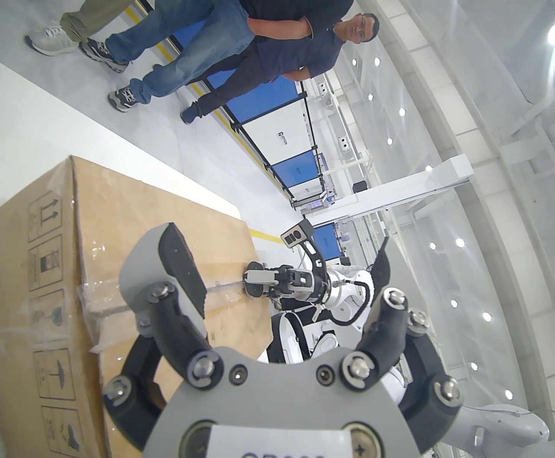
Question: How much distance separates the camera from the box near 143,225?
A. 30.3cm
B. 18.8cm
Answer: B. 18.8cm

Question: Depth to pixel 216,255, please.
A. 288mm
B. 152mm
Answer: A. 288mm

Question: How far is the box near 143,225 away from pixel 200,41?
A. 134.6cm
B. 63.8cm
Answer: A. 134.6cm

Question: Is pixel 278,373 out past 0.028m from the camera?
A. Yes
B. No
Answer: A. Yes

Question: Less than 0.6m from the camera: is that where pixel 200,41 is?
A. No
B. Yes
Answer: A. No

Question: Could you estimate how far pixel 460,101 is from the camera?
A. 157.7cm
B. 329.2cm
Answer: B. 329.2cm

